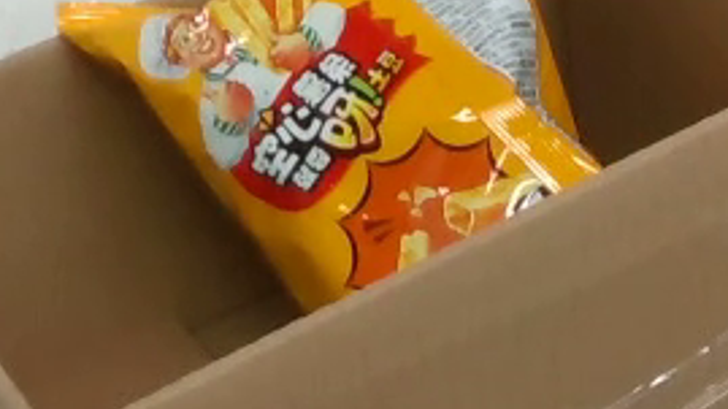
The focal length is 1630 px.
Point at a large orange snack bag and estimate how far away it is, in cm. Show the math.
Pixel: (364, 93)
Edge pixels: (190, 156), (533, 2)
Size in the image = sqrt((533 - 190)**2 + (156 - 2)**2) = 376 px
Real size ~ 13.4 cm
Depth = focal length * real size / size in the image = 1630 * 13.4 / 376 = 58.1 cm
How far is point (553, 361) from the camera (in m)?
0.467
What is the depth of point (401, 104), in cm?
54.7
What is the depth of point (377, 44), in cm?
55.5
